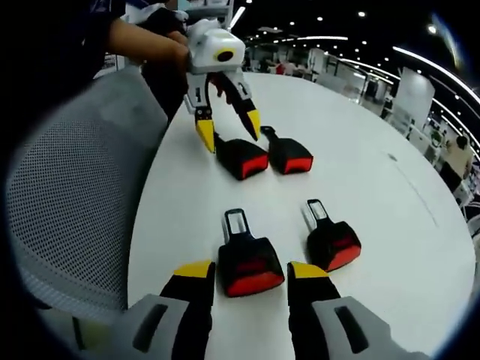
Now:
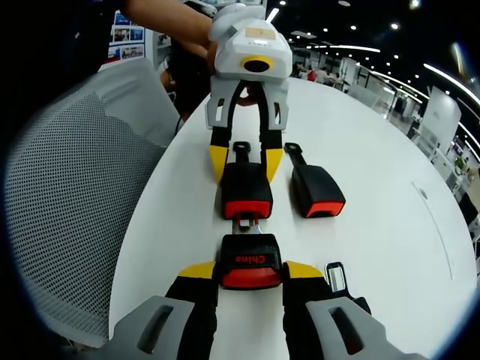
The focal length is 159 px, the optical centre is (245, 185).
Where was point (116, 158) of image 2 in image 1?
[120, 151]
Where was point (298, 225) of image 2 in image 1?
[279, 180]
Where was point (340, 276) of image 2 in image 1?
[320, 208]
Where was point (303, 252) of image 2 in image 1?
[287, 197]
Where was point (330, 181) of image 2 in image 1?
[299, 146]
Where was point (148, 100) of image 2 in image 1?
[139, 102]
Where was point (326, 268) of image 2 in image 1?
[307, 203]
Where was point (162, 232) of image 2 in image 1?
[171, 199]
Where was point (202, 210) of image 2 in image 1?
[202, 178]
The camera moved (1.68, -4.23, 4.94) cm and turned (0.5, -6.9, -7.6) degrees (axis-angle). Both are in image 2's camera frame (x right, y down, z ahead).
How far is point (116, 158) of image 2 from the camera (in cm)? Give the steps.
Same point in image 1: (120, 151)
Lens distortion: too large to triangulate
Estimated depth ≈ 18.0 cm
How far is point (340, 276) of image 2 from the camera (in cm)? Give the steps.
Same point in image 1: (320, 208)
Lens distortion: too large to triangulate
Estimated depth ≈ 11.7 cm
